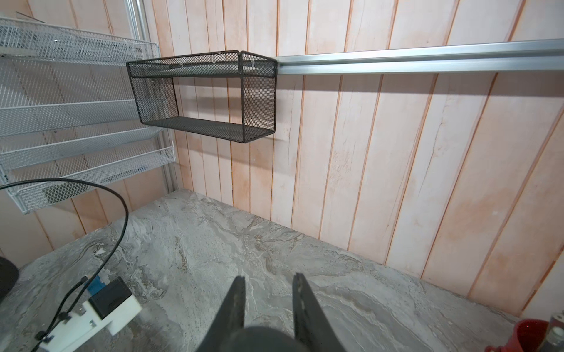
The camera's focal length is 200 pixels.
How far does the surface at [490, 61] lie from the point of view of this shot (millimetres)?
248 mm
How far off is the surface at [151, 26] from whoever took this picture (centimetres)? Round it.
58 cm
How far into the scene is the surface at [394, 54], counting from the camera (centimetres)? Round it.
29 cm
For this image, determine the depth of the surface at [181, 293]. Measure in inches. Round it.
15 in
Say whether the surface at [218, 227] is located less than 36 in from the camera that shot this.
yes
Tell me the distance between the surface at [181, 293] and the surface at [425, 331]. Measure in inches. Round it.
17 in
